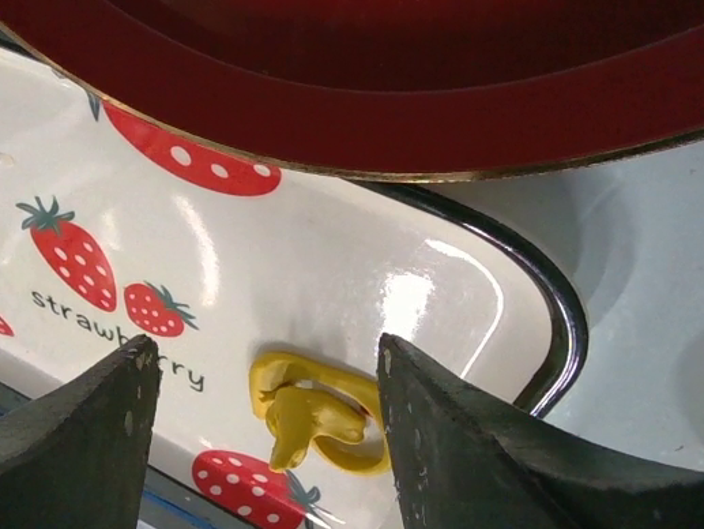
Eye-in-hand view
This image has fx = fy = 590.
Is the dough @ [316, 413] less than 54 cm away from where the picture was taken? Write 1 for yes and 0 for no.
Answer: 1
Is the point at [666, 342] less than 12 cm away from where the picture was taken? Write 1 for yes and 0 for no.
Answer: 0
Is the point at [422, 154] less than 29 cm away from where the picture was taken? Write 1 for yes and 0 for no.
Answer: 1
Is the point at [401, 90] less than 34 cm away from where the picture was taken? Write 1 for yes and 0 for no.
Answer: 1
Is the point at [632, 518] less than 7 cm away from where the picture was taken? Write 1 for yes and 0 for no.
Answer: 1
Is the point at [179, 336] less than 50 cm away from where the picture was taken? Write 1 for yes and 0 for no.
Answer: 1
